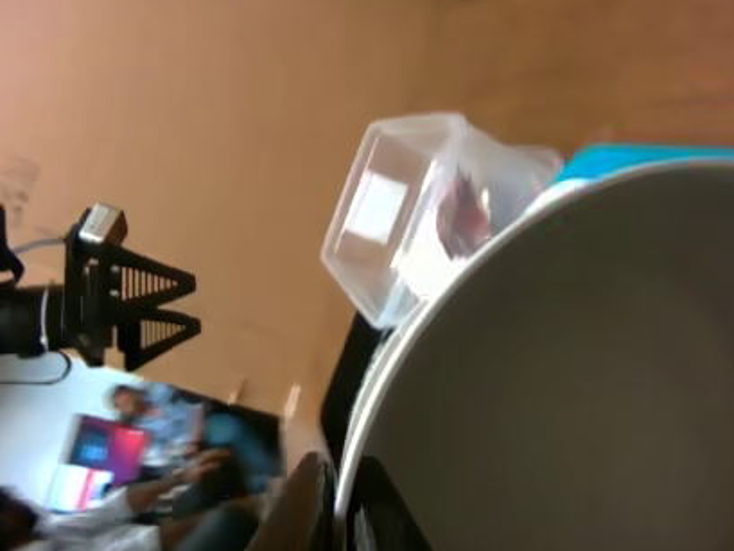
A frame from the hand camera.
The spot at pixel (x=196, y=228) — depth (millimetres)? 999
What's the distance from my viewpoint to the white bowl near (x=632, y=399) (millimetres)? 130
What's the camera depth reading for the spot at pixel (x=535, y=435) (millimetres)? 127
Estimate the camera's range to the spot at pixel (x=637, y=210). Measure in millimetres. 117
Measure the straight-line distance from the white bowl near (x=632, y=399) to the spot at pixel (x=196, y=228). Measure in millimetres. 946
What depth does the camera see the spot at pixel (x=300, y=237) at (millimetres)? 1046
